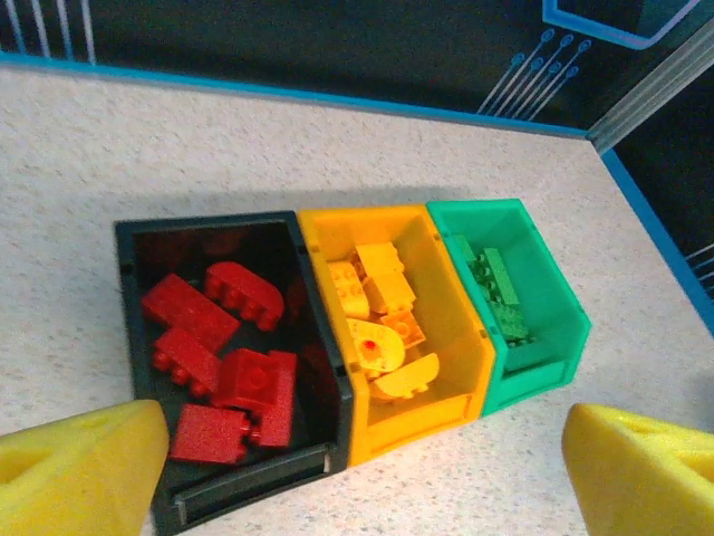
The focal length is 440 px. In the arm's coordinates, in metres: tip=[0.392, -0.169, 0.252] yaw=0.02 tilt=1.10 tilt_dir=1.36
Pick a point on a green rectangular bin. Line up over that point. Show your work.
Green rectangular bin: pixel (482, 207)
Where the gripper would land: (219, 500)
Error right in the image ≈ 0.188 m
Error up in the image ≈ 0.249 m
Image right, in the arm's axes = (cos(yaw), sin(yaw)) = (cos(0.02), sin(0.02)) = (1.000, 0.020)
Image up, in the arm's axes = (-sin(yaw), cos(yaw)) = (-0.020, 1.000)
Move = error right · image right + error up · image up = 0.188 · (1.000, 0.020) + 0.249 · (-0.020, 1.000) = (0.183, 0.253) m
Goal = tip + move = (0.392, -0.169) + (0.183, 0.253) = (0.575, 0.084) m
Distance to move = √(0.183² + 0.253²) = 0.312 m
Lined up before the move (within 0.02 m)? 0.312 ≥ 0.02, so no
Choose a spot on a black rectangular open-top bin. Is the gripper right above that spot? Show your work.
Black rectangular open-top bin: pixel (212, 220)
Where the gripper would land: (219, 500)
Error right in the image ≈ -0.041 m
Error up in the image ≈ 0.160 m
Image right, in the arm's axes = (cos(yaw), sin(yaw)) = (cos(0.02), sin(0.02)) = (1.000, 0.020)
Image up, in the arm's axes = (-sin(yaw), cos(yaw)) = (-0.020, 1.000)
Move = error right · image right + error up · image up = -0.041 · (1.000, 0.020) + 0.160 · (-0.020, 1.000) = (-0.044, 0.159) m
Goal = tip + move = (0.392, -0.169) + (-0.044, 0.159) = (0.348, -0.010) m
Distance to move = √((-0.044)² + 0.159²) = 0.165 m
Lined up (within 0.02 m)? 0.165 ≥ 0.02, so no
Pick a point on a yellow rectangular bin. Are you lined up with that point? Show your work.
Yellow rectangular bin: pixel (363, 214)
Where the gripper would land: (219, 500)
Error right in the image ≈ 0.068 m
Error up in the image ≈ 0.203 m
Image right, in the arm's axes = (cos(yaw), sin(yaw)) = (cos(0.02), sin(0.02)) = (1.000, 0.020)
Image up, in the arm's axes = (-sin(yaw), cos(yaw)) = (-0.020, 1.000)
Move = error right · image right + error up · image up = 0.068 · (1.000, 0.020) + 0.203 · (-0.020, 1.000) = (0.064, 0.204) m
Goal = tip + move = (0.392, -0.169) + (0.064, 0.204) = (0.456, 0.035) m
Distance to move = √(0.064² + 0.204²) = 0.214 m
Lined up (within 0.02 m)? 0.214 ≥ 0.02, so no
